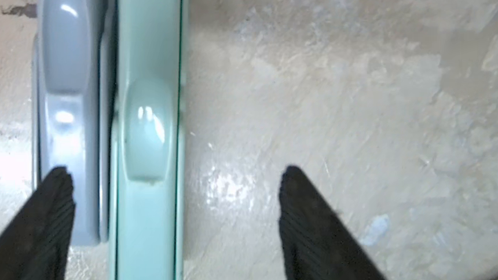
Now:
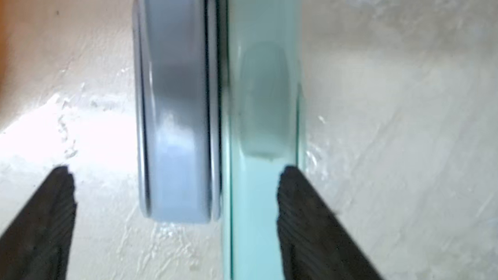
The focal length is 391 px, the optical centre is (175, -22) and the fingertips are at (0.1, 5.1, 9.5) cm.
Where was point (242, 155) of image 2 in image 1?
[127, 179]
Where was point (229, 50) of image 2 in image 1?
[118, 83]
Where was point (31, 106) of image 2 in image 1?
out of view
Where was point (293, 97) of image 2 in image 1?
[173, 126]
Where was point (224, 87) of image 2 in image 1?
[114, 117]
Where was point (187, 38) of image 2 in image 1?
[80, 72]
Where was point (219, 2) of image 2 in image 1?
[114, 39]
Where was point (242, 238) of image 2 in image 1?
[127, 259]
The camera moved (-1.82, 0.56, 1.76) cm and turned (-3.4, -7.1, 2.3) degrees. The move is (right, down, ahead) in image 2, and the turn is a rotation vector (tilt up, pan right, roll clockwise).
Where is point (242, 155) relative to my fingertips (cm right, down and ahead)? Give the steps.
In image 1: (127, 179)
Lens distortion: small
Without the rotation = (127, 179) rotated by (3.4, 7.1, -2.3) degrees = (184, 150)
Disparity in x = 184 - 242 = -58 px
Pixels from centre = 184 - 175 = 9 px
Depth = (focal length * move right - pixels from centre * move ahead) / disparity = (391 * (-1.82) - 9 * 1.76) / (-58) = (-711.62 - 15.84) / (-58) = -727.46 / (-58) = 12.5 cm
Right of the camera ≈ 2.2 cm
Down from the camera ≈ 5.3 cm
Offset = (right, down, depth) - fingertips = (2.2, 5.3, 12.5) - (0.1, 5.1, 9.5) = (2.1, 0.2, 3.0) cm
Would closing now pinch that exact spot? no
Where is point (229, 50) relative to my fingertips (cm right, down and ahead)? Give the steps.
In image 1: (118, 83)
Lens distortion: small
Without the rotation = (118, 83) rotated by (3.4, 7.1, -2.3) degrees = (171, 59)
Disparity in x = 171 - 229 = -58 px
Pixels from centre = 171 - 175 = -4 px
Depth = (focal length * move right - pixels from centre * move ahead) / disparity = (391 * (-1.82) - (-4) * 1.76) / (-58) = (-711.62 - (-7.04)) / (-58) = -704.58 / (-58) = 12.1 cm
Right of the camera = (x - centre x) * depth / focal length = (229 - 175) * 12.1 / 391 = 1.7 cm
Down from the camera = (y - centre y) * depth / focal length = (50 - (-22)) * 12.1 / 391 = 2.2 cm
Offset = (right, down, depth) - fingertips = (1.7, 2.2, 12.1) - (0.1, 5.1, 9.5) = (1.6, -2.9, 2.6) cm
Would closing now pinch that exact spot? no
